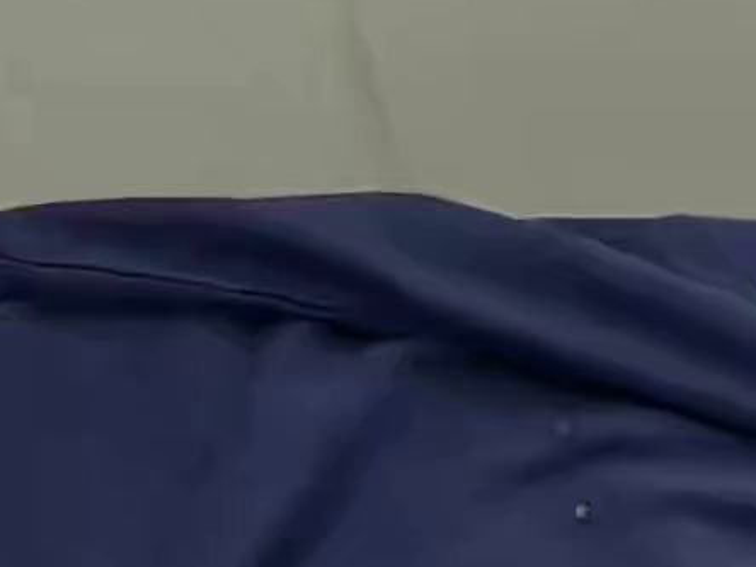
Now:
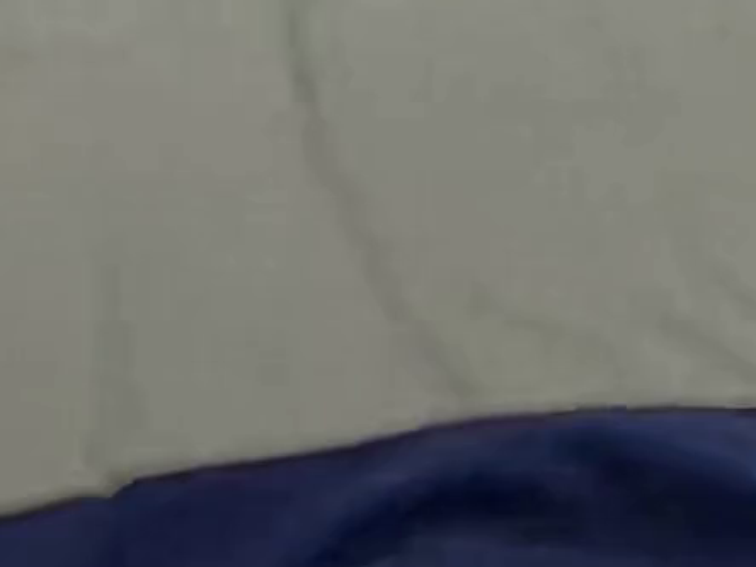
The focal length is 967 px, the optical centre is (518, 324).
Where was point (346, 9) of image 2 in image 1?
[410, 15]
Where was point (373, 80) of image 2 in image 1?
[450, 100]
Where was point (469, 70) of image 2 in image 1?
[554, 78]
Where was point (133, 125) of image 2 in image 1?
[189, 175]
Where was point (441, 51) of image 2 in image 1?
[521, 58]
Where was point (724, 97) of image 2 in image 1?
out of view
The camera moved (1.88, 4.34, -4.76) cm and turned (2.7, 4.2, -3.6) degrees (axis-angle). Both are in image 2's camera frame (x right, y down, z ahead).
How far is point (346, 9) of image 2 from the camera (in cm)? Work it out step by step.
Match in image 1: (410, 15)
Lens distortion: too large to triangulate
Estimated depth: about 60.7 cm
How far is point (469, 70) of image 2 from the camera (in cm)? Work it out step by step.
Match in image 1: (554, 78)
Lens distortion: small
With the camera's turn undone = (554, 78) rotated by (-2.7, -4.2, 3.6) degrees = (497, 127)
Disparity in y = 127 - 70 = 57 px
Pixels from centre = 127 - 324 = -197 px
Depth = (focal length * move down - pixels from centre * move ahead) / disparity = (967 * 4.34 - (-197) * (-4.76)) / 57 = (4196.78 - 937.72) / 57 = 3259.06 / 57 = 57.2 cm
